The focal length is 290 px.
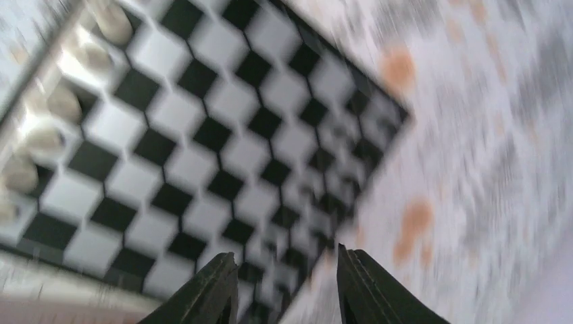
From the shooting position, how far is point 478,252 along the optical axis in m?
0.387

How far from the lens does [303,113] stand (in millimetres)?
258

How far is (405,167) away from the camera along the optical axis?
32.2 centimetres

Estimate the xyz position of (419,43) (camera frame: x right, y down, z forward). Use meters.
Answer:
(0.135, -0.124, 0.295)

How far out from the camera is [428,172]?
33.2 cm

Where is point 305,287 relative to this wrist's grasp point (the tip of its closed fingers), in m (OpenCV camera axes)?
(0.017, 0.099, 0.217)

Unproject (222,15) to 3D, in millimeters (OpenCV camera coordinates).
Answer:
(-50, -114, 222)

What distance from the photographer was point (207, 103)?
0.761ft

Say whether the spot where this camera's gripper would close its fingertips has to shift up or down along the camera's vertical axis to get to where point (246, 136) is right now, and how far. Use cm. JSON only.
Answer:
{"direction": "up", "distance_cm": 5.8}

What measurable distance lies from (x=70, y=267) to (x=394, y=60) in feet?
1.120

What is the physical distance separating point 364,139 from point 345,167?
0.033 metres

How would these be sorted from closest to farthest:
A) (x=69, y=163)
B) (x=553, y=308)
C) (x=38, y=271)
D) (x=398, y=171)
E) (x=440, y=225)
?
(x=69, y=163) → (x=38, y=271) → (x=398, y=171) → (x=440, y=225) → (x=553, y=308)

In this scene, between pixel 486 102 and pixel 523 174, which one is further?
pixel 523 174

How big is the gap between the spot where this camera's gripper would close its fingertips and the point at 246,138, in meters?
0.166

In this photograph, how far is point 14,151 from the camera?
200 millimetres

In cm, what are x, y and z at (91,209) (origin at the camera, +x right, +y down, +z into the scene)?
(-15.2, 3.5, 22.3)

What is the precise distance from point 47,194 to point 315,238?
0.738 feet

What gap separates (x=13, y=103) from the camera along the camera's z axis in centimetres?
19.8

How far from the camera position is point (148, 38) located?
0.210 m

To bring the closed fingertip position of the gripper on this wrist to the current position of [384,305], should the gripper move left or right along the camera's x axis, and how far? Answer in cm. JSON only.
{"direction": "right", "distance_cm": 1.9}

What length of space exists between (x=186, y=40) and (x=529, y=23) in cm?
38.0

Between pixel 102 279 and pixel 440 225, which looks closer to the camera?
pixel 102 279

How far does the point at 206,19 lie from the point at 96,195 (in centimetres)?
15.9

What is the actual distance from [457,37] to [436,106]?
0.075m

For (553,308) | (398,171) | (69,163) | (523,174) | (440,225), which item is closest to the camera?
(69,163)

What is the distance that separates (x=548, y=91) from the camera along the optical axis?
0.364 metres
